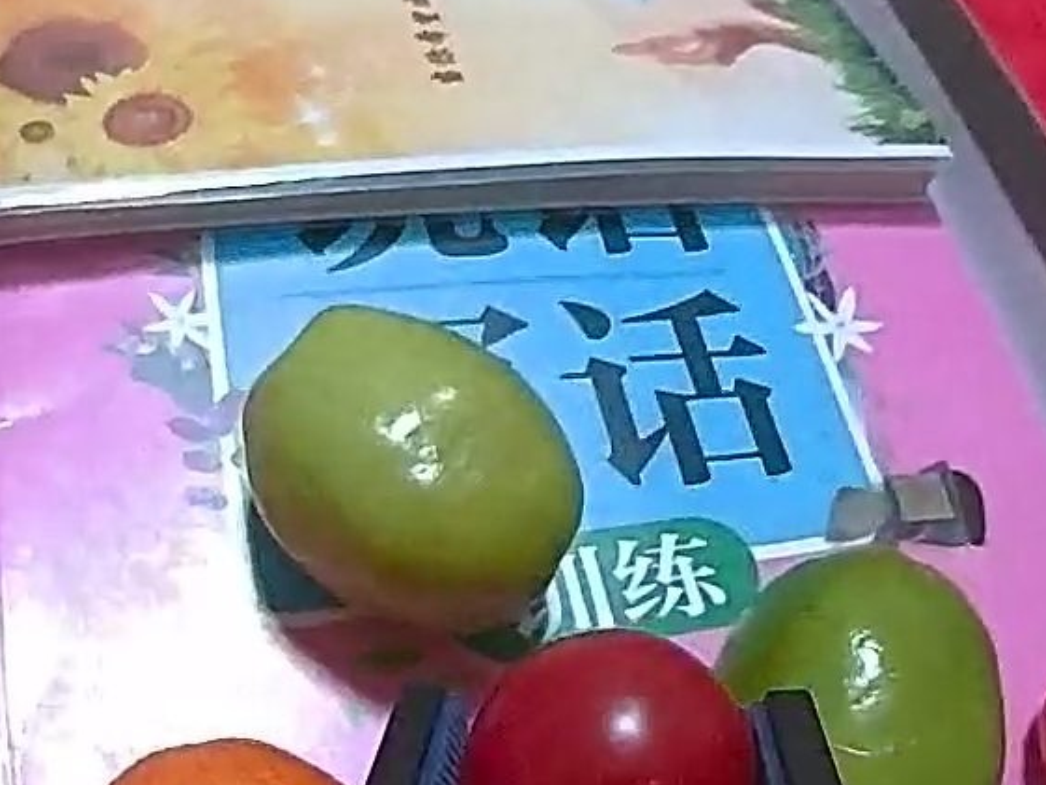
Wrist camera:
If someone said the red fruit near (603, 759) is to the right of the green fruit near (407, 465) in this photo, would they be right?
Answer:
Yes
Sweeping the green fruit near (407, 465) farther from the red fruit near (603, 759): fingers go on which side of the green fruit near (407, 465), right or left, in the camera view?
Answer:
Right
